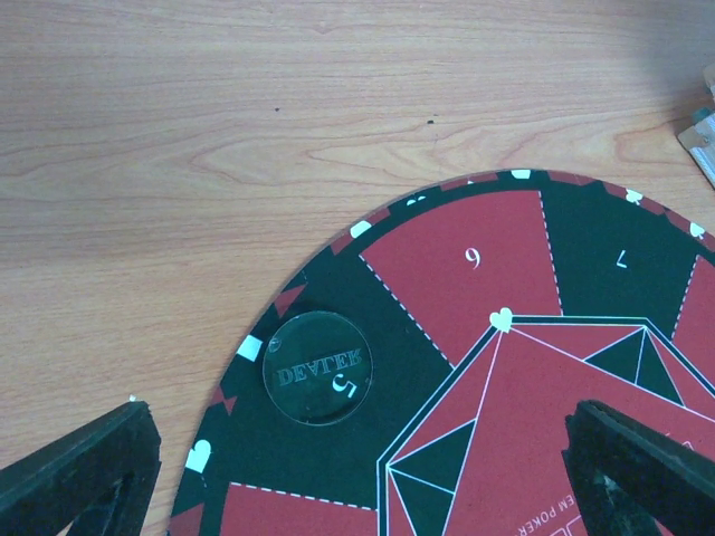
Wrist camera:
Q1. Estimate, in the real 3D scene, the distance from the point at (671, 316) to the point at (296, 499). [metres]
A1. About 0.282 metres apart.

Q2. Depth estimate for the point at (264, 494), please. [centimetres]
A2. 21.9 centimetres from the camera.

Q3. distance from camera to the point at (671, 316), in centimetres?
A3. About 30.8 centimetres.

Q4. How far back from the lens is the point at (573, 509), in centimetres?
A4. Roughly 25.5 centimetres from the viewpoint.

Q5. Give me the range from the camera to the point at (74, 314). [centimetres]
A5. Maybe 22.0 centimetres.

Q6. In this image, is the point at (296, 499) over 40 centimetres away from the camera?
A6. no

